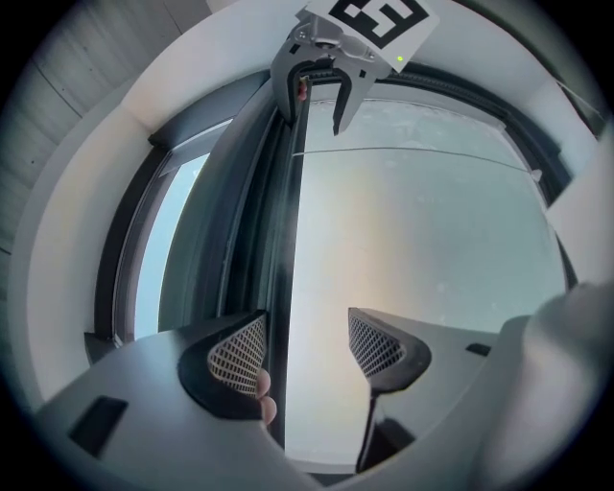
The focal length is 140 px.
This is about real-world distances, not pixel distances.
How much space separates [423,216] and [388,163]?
4.17 inches

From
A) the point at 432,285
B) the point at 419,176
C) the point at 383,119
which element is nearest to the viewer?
the point at 432,285

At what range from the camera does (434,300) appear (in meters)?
0.129

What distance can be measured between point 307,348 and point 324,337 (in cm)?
2.4

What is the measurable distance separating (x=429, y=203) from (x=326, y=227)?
0.511ft

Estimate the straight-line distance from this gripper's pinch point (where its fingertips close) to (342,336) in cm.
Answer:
6.4

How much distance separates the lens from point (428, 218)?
0.162 metres

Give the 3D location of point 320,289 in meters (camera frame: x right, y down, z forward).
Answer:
(0.016, 0.052, 0.161)

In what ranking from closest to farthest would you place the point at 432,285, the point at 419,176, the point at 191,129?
1. the point at 432,285
2. the point at 419,176
3. the point at 191,129

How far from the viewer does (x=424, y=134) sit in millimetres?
213

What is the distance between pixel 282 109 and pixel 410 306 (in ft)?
0.866

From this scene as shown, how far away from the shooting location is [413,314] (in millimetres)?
131

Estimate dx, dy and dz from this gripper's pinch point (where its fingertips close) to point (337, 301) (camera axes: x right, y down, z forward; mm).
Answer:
(25, 11, 43)

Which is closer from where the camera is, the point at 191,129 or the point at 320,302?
the point at 320,302

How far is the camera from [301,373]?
0.131 meters

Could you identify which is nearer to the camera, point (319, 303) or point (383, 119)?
point (319, 303)

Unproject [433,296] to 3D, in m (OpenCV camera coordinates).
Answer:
(0.145, 0.062, 0.131)

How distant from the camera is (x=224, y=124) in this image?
40.3 cm

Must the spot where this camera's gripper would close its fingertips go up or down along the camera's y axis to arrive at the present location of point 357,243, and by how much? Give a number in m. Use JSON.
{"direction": "up", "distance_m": 0.054}

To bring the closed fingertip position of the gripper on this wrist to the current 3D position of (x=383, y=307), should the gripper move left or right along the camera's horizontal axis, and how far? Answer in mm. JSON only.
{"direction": "right", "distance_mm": 76}

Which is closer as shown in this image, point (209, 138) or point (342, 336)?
point (342, 336)

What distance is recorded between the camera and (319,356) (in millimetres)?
135

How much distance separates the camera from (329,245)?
0.582 feet

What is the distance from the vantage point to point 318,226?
18.8 cm

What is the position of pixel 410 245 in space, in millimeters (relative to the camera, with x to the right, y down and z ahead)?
(127, 3, 157)

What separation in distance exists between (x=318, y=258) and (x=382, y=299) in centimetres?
8.8

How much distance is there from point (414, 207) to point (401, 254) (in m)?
0.075
